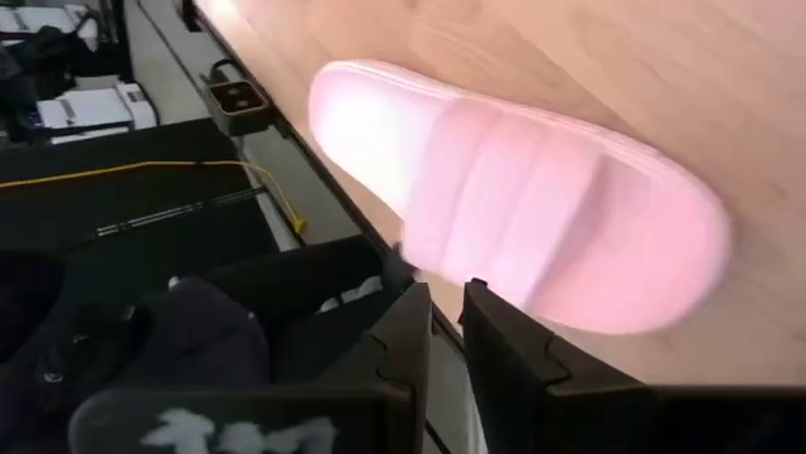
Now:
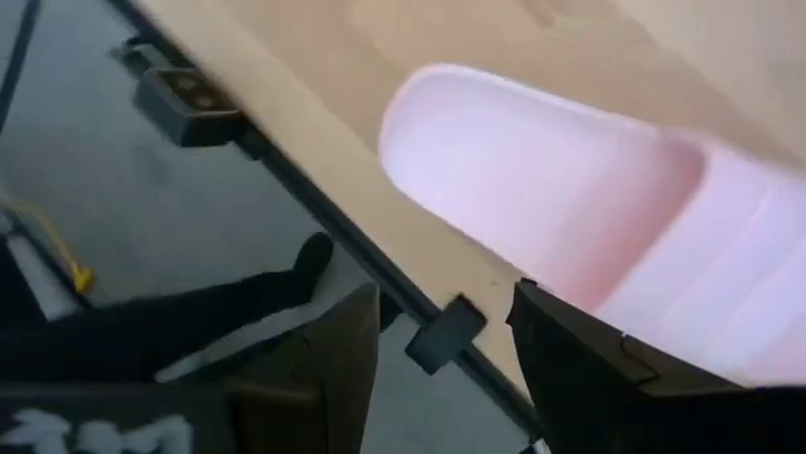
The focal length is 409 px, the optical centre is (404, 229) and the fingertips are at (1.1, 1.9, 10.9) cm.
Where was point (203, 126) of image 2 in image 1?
[241, 120]
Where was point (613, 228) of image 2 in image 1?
[437, 182]
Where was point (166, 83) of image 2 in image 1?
[214, 95]
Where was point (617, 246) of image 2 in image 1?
[435, 198]
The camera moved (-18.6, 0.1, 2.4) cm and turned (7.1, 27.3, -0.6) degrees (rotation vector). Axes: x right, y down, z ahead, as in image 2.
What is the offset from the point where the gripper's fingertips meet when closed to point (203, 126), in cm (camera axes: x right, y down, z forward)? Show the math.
Same point in image 1: (241, 120)
Lens distortion: small
With the camera's turn undone = (241, 120) rotated by (-7.1, -27.3, 0.6) degrees = (-53, 138)
Disparity in x = -53 - 203 = -256 px
Pixels from centre = -53 - 404 = -457 px
Depth = (focal length × move right - pixels from centre × move ahead) / disparity = (409 × (-18.6) - (-457) × 2.4) / (-256) = (-7607.4 - (-1096.8)) / (-256) = -6510.6 / (-256) = 25.4 cm
Right of the camera = (x - centre x) × depth / focal length = (203 - 404) × 25.4 / 409 = -12.5 cm
Down from the camera = (y - centre y) × depth / focal length = (126 - 229) × 25.4 / 409 = -6.4 cm
From the fingertips = (right, down, depth) - fingertips = (-12.5, -6.4, 25.4) - (1.1, 1.9, 10.9) = (-13.6, -8.3, 14.5) cm
Between the fingers? no
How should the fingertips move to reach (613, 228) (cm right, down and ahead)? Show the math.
Same point in image 1: (437, 182)
Lens distortion: small
With the camera's turn undone = (437, 182) rotated by (-7.1, -27.3, 0.6) degrees = (233, 231)
Disparity in x = 233 - 613 = -380 px
Pixels from centre = 233 - 404 = -171 px
Depth = (focal length × move right - pixels from centre × move ahead) / disparity = (409 × (-18.6) - (-171) × 2.4) / (-380) = (-7607.4 - (-410.4)) / (-380) = -7197 / (-380) = 18.9 cm
Right of the camera = (x - centre x) × depth / focal length = (613 - 404) × 18.9 / 409 = 9.7 cm
Down from the camera = (y - centre y) × depth / focal length = (228 - 229) × 18.9 / 409 = 0.0 cm
From the fingertips = (right, down, depth) - fingertips = (9.7, 0.0, 18.9) - (1.1, 1.9, 10.9) = (8.6, -1.9, 8.0) cm
Between the fingers? no
